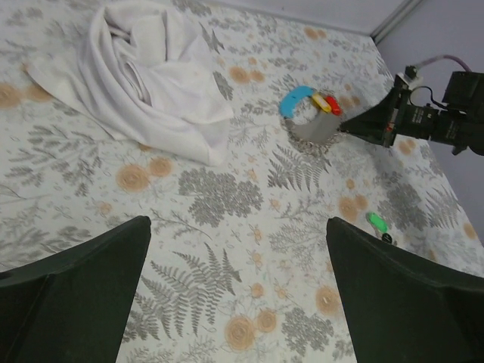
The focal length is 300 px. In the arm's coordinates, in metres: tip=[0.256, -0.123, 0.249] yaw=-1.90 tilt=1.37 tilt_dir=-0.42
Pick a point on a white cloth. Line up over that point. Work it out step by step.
White cloth: at (138, 75)
Going straight down, the gripper lands at: (154, 286)
Gap right in the picture ≈ -0.065 m
Gap up in the picture ≈ 0.234 m
Picture right, in the arm's axes = (cos(yaw), sin(yaw)) = (cos(-1.90), sin(-1.90)) = (-0.323, -0.946)
Picture up, in the arm's axes = (-sin(yaw), cos(yaw)) = (0.946, -0.323)
Move = gap right · picture right + gap up · picture up = -0.065 · (-0.323, -0.946) + 0.234 · (0.946, -0.323) = (0.242, -0.014) m
Target = tip + move = (0.256, -0.123) + (0.242, -0.014) = (0.498, -0.137) m
Length of the move = √(0.242² + (-0.014)²) = 0.242 m
Lined up before the move (within 0.02 m)? 0.242 ≥ 0.02, so no
